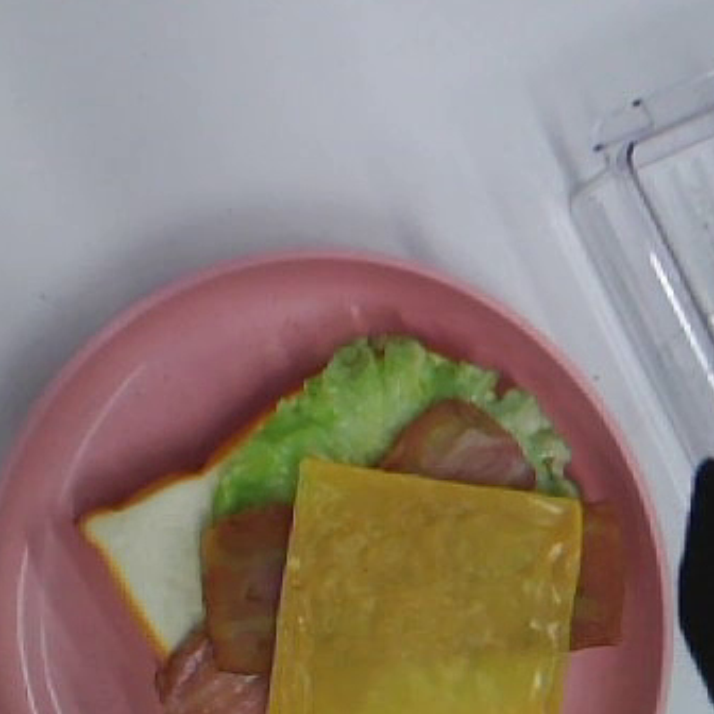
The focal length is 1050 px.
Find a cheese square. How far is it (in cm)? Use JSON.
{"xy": [430, 587], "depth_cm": 30.5}
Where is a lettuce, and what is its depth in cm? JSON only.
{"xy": [377, 383], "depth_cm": 32.0}
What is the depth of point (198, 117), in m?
0.352
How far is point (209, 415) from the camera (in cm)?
32.7
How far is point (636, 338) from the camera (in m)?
0.370
